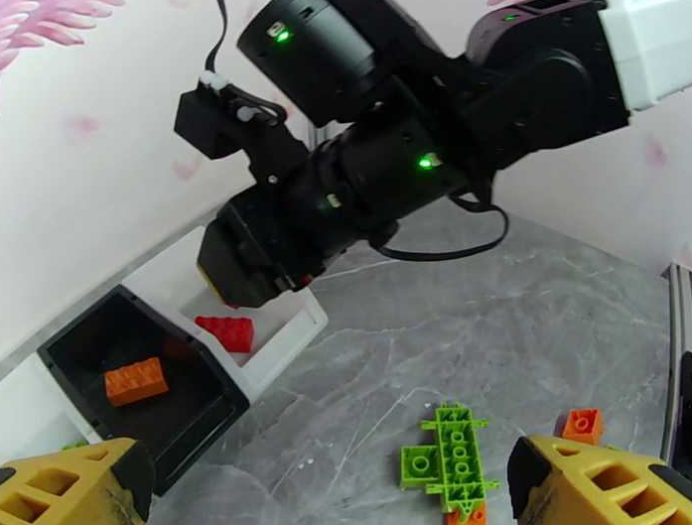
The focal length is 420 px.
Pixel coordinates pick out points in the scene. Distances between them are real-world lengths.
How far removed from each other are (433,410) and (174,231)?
0.450 metres

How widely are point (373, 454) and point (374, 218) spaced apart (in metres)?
0.228

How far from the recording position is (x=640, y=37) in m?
0.113

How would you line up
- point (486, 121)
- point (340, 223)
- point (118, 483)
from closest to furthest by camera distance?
point (118, 483), point (486, 121), point (340, 223)

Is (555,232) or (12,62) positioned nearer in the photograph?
(12,62)

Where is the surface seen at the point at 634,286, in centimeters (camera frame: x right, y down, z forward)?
(41.8, 3.4, 48.6)

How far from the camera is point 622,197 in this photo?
0.545 m

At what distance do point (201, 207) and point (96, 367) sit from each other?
34.6 centimetres

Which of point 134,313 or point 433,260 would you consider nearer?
point 134,313

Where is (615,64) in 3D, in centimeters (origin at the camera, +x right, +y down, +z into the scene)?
(10.9, -7.9, 12.3)

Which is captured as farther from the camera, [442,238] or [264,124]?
[442,238]

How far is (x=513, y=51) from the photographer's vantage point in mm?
131

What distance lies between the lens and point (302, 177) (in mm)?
215

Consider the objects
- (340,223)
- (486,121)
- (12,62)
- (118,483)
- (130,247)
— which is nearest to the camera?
(118,483)

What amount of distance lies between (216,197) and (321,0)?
56.4 centimetres

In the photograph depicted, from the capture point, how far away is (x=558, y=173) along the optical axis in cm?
60.0

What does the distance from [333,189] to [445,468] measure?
0.233 metres

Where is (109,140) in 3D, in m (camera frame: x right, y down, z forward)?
(-0.315, -0.164, 0.471)

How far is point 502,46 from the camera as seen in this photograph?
132mm

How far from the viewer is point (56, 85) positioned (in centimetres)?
37.3

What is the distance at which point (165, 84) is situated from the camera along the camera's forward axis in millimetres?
511

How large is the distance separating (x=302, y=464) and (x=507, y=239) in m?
0.421

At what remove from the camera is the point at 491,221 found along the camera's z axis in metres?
0.609
